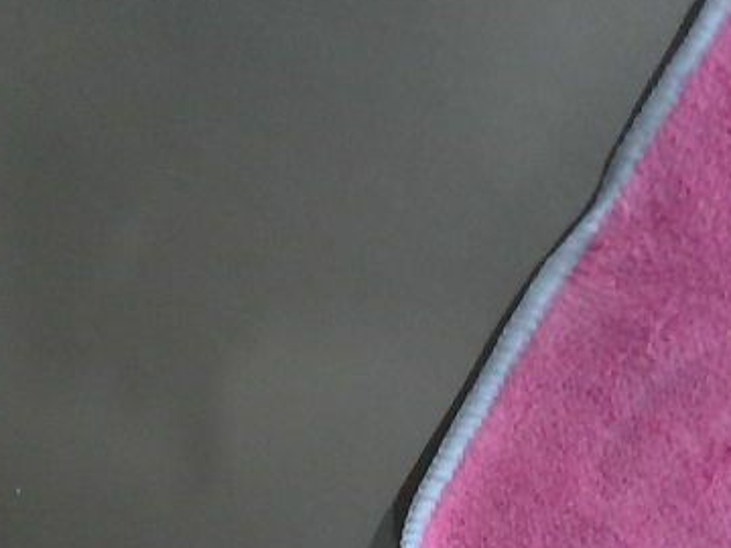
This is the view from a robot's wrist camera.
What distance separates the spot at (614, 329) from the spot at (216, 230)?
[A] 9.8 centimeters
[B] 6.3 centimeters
[A]
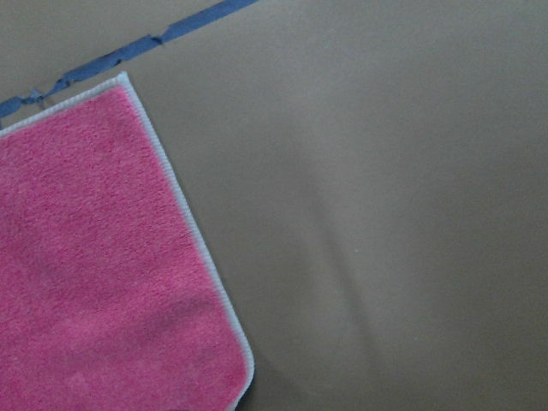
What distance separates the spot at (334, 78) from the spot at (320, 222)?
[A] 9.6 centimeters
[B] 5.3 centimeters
[A]
